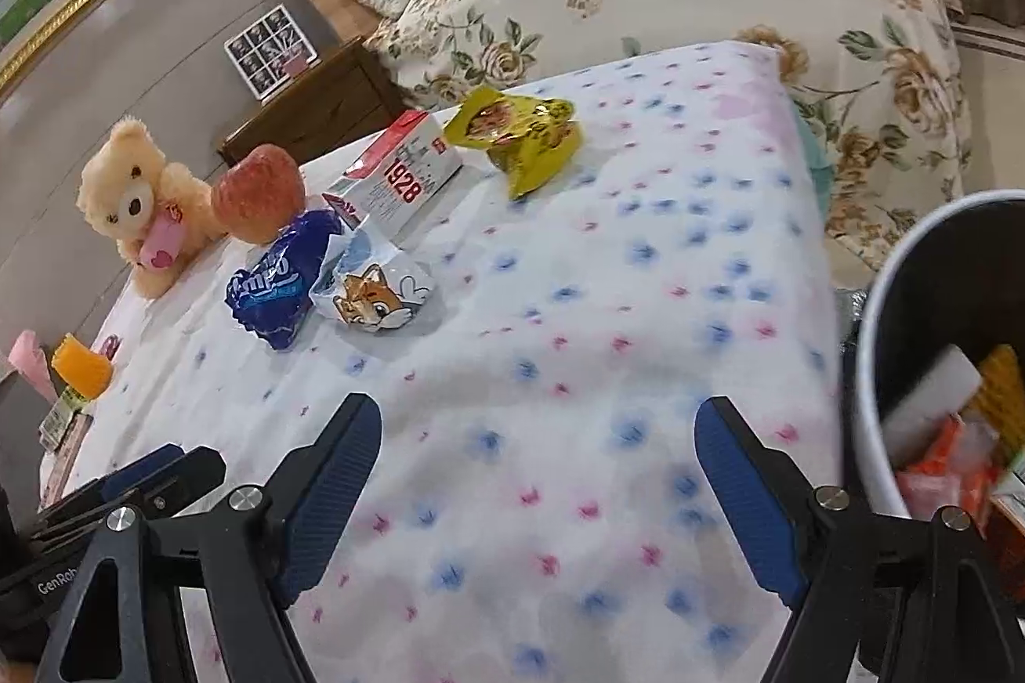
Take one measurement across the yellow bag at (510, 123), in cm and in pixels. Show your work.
Physical span: about 7.0 cm
Opposite edges: (473, 90), (562, 170)
Span in pixels = sqrt((562 - 473)^2 + (170 - 90)^2) = 120 px
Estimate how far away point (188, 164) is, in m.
1.299
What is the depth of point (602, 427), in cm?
15.4
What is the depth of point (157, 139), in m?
1.202
